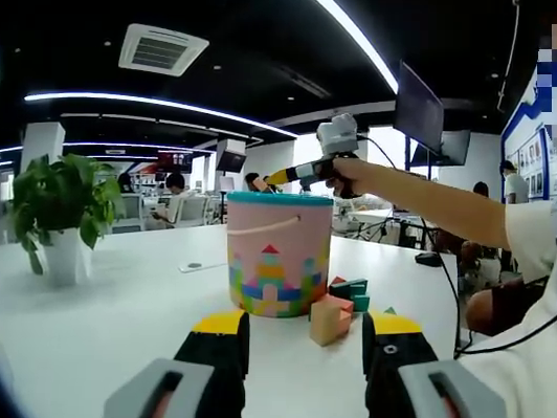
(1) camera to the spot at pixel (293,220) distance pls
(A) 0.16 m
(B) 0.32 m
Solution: B
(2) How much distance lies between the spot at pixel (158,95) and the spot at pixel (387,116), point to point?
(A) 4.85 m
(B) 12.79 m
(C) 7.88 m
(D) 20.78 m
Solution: A
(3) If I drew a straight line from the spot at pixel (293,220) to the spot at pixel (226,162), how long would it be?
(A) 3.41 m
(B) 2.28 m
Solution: A
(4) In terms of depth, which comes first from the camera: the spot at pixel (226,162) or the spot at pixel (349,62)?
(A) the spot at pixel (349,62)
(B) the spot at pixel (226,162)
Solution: A
